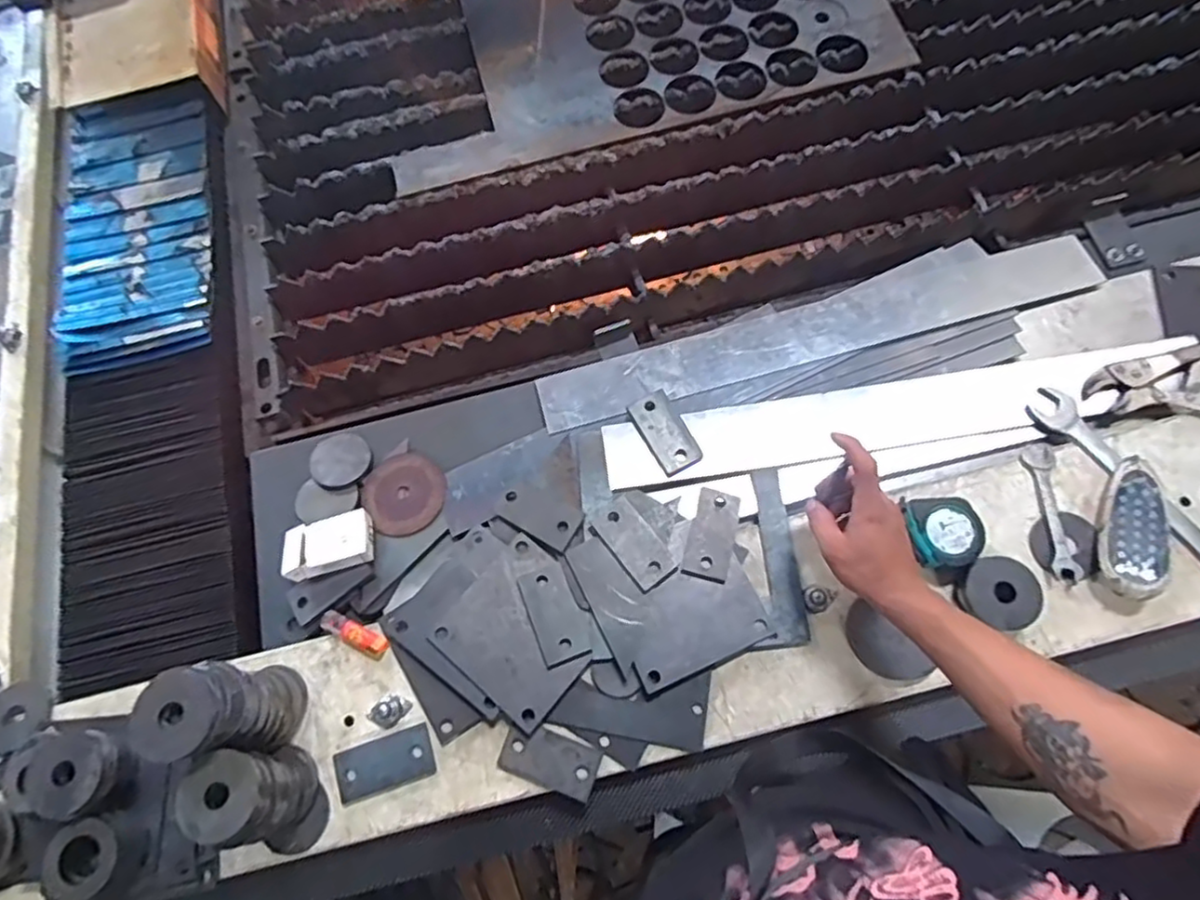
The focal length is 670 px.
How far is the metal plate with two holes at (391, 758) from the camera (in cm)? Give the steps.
Opposite edges: (336, 780), (432, 746)
Actual size across the line of sight ≈ 10.5 cm
Size in the image = √((432 - 336)² + (780 - 746)²) = 102 px
Depth = focal length × actual size / size in the image = 670 × 10.5 / 102 = 69.0 cm
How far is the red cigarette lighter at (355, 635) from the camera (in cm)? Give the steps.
Opposite edges: (322, 616), (387, 651)
Actual size across the line of sight ≈ 8.1 cm
Size in the image = √((387 - 322)² + (651 - 616)²) = 74 px
Depth = focal length × actual size / size in the image = 670 × 8.1 / 74 = 73.3 cm
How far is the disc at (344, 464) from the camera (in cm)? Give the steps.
Opposite edges: (309, 460), (372, 459)
Actual size across the line of sight ≈ 7.8 cm
Size in the image = √((372 - 309)² + (460 - 459)²) = 63 px
Depth = focal length × actual size / size in the image = 670 × 7.8 / 63 = 83.0 cm
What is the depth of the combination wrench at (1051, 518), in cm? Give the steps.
Opposite edges: (1033, 444), (1071, 585)
Actual size across the line of sight ≈ 16.1 cm
Size in the image = √((1071 - 1033)² + (585 - 444)²) = 146 px
Depth = focal length × actual size / size in the image = 670 × 16.1 / 146 = 73.9 cm
